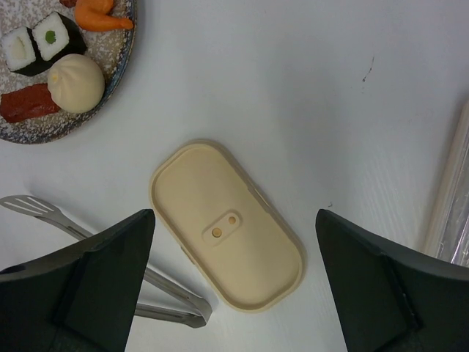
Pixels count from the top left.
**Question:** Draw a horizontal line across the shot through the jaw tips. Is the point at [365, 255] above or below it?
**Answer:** below

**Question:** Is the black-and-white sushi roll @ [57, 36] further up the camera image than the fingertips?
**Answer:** yes

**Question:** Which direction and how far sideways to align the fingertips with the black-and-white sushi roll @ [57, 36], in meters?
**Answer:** left 0.183 metres

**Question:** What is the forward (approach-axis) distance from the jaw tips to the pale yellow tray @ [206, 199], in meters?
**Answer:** 0.095 metres

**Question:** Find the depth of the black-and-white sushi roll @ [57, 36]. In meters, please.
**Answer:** 0.293 metres

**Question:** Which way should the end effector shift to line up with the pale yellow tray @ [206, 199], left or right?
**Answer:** left

